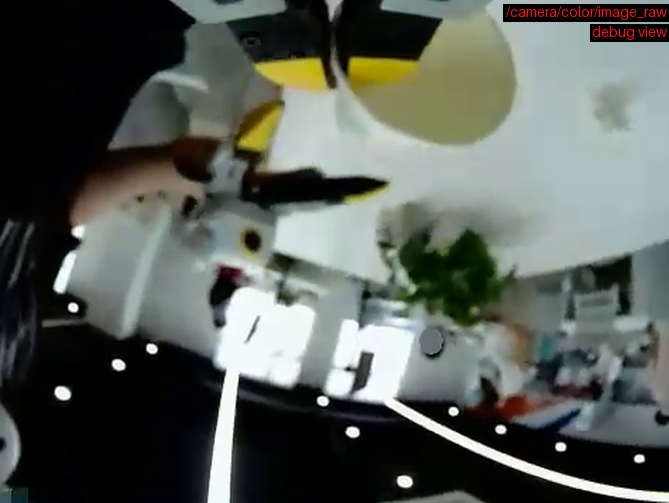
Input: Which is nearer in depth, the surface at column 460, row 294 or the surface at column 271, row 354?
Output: the surface at column 460, row 294
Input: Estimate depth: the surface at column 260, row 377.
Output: 5.50 m
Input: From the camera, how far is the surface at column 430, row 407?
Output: 6.04 m
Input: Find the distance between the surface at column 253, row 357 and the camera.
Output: 5.53 m
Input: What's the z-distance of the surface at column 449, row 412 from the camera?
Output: 6.07 m
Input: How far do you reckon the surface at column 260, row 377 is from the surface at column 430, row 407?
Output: 3.85 m
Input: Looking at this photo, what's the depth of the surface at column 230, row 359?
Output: 5.41 m
